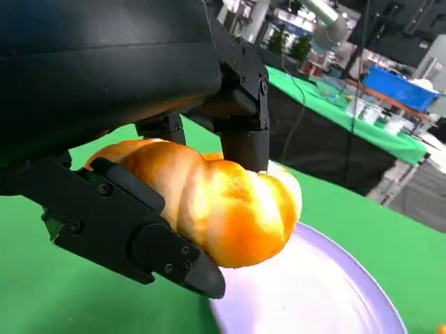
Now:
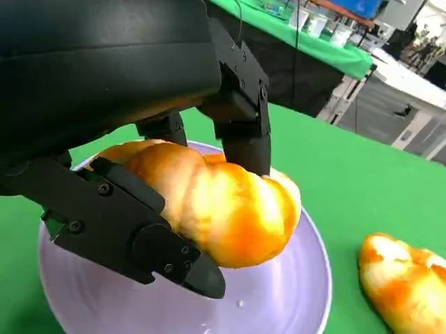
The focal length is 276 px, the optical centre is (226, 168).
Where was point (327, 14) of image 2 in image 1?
[381, 105]
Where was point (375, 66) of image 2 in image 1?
[428, 154]
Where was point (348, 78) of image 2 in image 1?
[401, 162]
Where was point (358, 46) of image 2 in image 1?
[411, 134]
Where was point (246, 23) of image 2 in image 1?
[308, 108]
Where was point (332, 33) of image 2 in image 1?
[386, 122]
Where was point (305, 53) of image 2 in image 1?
[360, 137]
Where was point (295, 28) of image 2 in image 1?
[351, 115]
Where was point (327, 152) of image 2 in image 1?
[389, 236]
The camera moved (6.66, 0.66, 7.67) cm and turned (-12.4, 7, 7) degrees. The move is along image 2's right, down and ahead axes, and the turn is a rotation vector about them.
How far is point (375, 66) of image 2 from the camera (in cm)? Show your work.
Same point in image 1: (428, 154)
Lens distortion: small
Corrected for the turn = (428, 154) rotated by (12.4, -7, -7) degrees = (381, 74)
Disparity in y = 74 - 66 = 8 px, too small to triangulate
Depth by eye ≈ 87.7 cm
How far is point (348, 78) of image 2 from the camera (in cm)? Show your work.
Same point in image 1: (401, 162)
Lens distortion: small
Corrected for the turn = (401, 162) rotated by (12.4, -7, -7) degrees = (357, 85)
Disparity in x = 357 - 348 = 9 px, too small to triangulate
Depth by eye ≈ 89.4 cm
